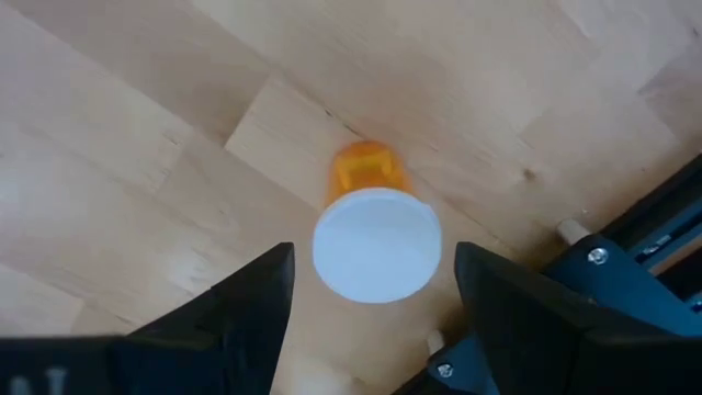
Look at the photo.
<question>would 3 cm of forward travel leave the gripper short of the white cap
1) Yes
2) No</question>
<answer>2)</answer>
